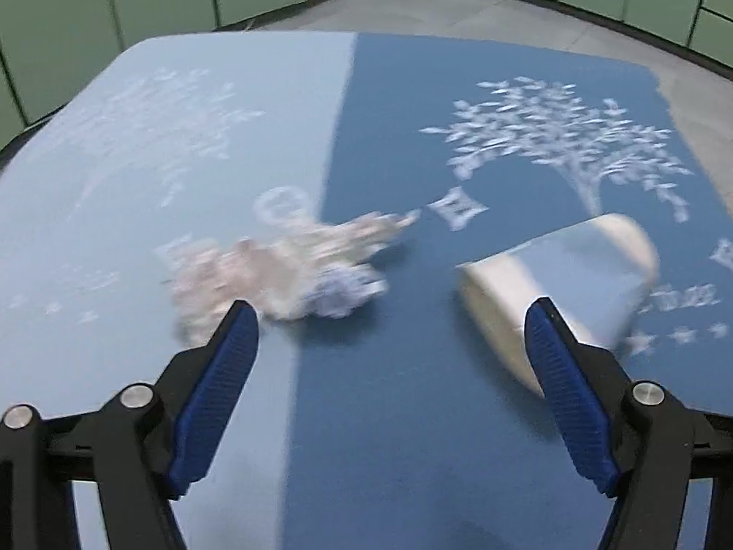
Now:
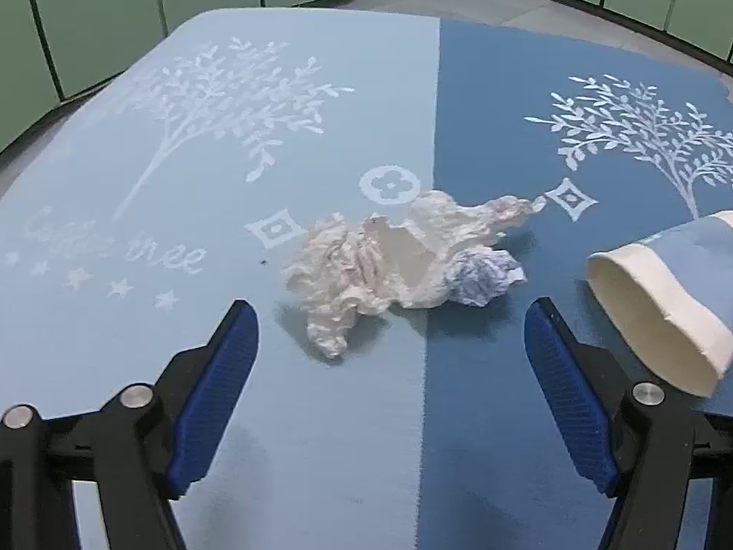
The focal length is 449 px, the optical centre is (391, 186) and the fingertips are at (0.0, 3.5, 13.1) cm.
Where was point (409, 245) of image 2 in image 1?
[275, 264]
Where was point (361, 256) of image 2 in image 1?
[234, 274]
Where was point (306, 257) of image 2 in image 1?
[184, 277]
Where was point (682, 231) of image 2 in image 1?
[554, 238]
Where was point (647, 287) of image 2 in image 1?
[503, 297]
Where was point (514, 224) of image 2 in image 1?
[384, 238]
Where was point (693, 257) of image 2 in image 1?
[561, 265]
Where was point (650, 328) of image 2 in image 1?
[506, 339]
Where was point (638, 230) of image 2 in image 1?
[518, 237]
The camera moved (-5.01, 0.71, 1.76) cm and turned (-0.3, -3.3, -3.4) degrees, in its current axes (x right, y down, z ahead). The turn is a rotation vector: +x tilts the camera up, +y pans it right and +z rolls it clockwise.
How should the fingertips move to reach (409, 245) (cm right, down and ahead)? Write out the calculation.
Same point in image 1: (275, 264)
Lens distortion: small
Without the rotation = (275, 264) rotated by (0.3, 3.3, 3.4) degrees = (298, 254)
Shift in x = 298 - 409 = -111 px
Pixels from centre = 298 - 391 = -93 px
Depth = (focal length · move right - pixels from centre · move ahead) / shift = (449 · (-5.01) - (-93) · 1.76) / (-111) = (-2249.49 - (-163.68)) / (-111) = -2085.81 / (-111) = 18.8 cm
Right of the camera = (x - centre x) · depth / focal length = (409 - 391) · 18.8 / 449 = 0.8 cm
Down from the camera = (y - centre y) · depth / focal length = (245 - 186) · 18.8 / 449 = 2.5 cm
Offset = (right, down, depth) - fingertips = (0.8, 2.5, 18.8) - (0.0, 3.5, 13.1) = (0.8, -1.0, 5.7) cm
Between the fingers? no
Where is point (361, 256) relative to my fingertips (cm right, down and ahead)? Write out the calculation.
Same point in image 1: (234, 274)
Lens distortion: too large to triangulate
Depth by eye ≈ 17.5 cm
Right of the camera = (x - centre x) · depth / focal length = (361 - 391) · 17.5 / 449 = -1.2 cm
Down from the camera = (y - centre y) · depth / focal length = (256 - 186) · 17.5 / 449 = 2.7 cm
Offset = (right, down, depth) - fingertips = (-1.2, 2.7, 17.5) - (0.0, 3.5, 13.1) = (-1.2, -0.8, 4.4) cm
Between the fingers? no
